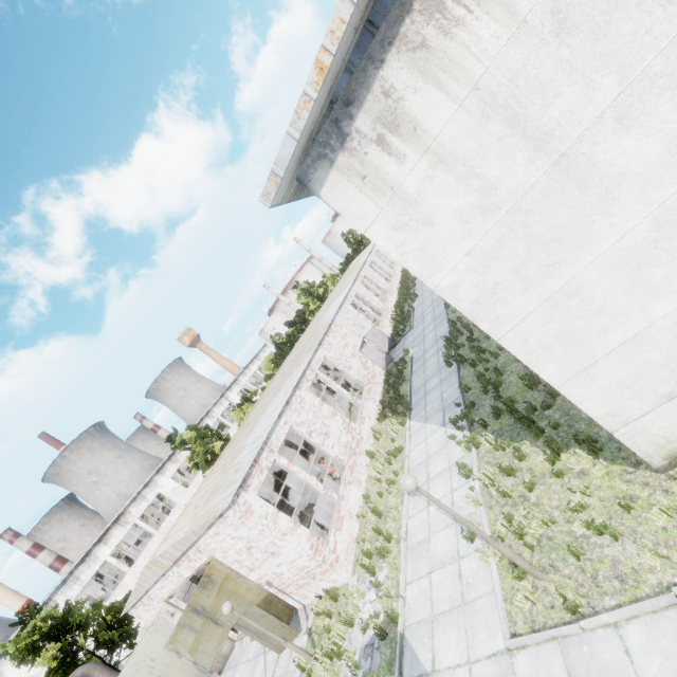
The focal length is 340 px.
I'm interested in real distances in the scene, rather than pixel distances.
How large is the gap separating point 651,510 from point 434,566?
5313mm

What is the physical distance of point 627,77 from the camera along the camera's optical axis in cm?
381

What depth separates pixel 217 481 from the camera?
1443cm

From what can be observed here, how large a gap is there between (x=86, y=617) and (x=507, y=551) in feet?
77.3

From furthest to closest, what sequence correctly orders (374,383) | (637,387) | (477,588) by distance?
(374,383) → (477,588) → (637,387)

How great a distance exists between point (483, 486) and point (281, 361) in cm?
3910

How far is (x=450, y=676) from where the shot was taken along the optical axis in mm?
6836

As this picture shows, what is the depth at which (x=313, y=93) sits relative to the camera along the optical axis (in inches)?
157

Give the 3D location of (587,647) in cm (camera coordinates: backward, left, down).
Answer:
(-534, -393, 488)

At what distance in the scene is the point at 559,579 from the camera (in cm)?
622

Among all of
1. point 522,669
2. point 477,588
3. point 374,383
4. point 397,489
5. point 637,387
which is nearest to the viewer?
point 637,387

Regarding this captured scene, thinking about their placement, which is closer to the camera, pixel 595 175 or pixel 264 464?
pixel 595 175

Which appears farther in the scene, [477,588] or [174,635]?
[174,635]

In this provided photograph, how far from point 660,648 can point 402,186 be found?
7.36m

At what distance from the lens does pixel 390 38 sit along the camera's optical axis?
4078 millimetres

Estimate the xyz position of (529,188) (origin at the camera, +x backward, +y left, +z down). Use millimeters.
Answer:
(-4473, -2523, -1978)

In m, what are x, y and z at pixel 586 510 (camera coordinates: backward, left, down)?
(-6.64, -4.87, 3.37)

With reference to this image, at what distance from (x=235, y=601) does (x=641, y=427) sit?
45.3 ft

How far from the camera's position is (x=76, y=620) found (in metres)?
17.6

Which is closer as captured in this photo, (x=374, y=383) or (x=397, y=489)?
(x=397, y=489)

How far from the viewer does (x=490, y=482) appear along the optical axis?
8.86 m

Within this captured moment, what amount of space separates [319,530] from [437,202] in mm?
13334

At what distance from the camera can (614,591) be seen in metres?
5.50
